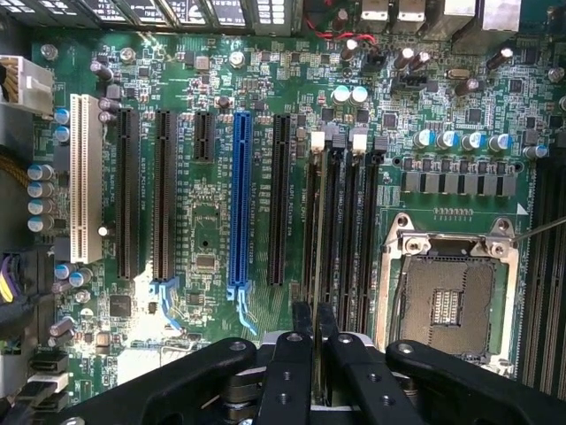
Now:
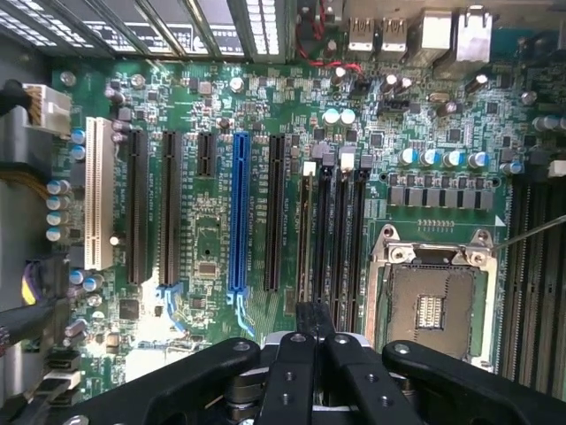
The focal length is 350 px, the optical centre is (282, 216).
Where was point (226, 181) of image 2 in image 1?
[226, 165]
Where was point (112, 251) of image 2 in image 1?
[101, 242]
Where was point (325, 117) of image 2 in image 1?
[335, 95]
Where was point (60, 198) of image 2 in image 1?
[43, 185]
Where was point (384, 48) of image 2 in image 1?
[400, 17]
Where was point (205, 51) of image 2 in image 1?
[202, 22]
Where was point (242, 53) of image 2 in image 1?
[243, 24]
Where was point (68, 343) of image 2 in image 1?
[54, 344]
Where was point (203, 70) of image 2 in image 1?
[200, 43]
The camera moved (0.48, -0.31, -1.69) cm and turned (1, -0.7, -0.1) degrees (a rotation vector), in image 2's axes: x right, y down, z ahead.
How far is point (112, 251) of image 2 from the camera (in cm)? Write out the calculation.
Same point in image 1: (101, 242)
Lens distortion: small
Without the rotation = (101, 242) rotated by (-1, 0.7, 0.1) degrees = (106, 248)
Shift in x = 106 − 112 = -6 px, too small to triangulate
Depth by eye ≈ 20.4 cm
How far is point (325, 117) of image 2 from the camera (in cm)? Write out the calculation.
Same point in image 1: (335, 95)
Lens distortion: small
Without the rotation = (335, 95) rotated by (-1, 0.7, 0.1) degrees = (339, 102)
Shift in y = 102 − 117 = -15 px
Pixels from centre = 102 − 216 = -114 px
Depth = (focal length × move down − pixels from centre × move ahead) ÷ shift = (350 × (-0.31) − (-114) × (-1.69)) ÷ (-15) = (-108.5 − 192.66) ÷ (-15) = -301.16 ÷ (-15) = 20.1 cm
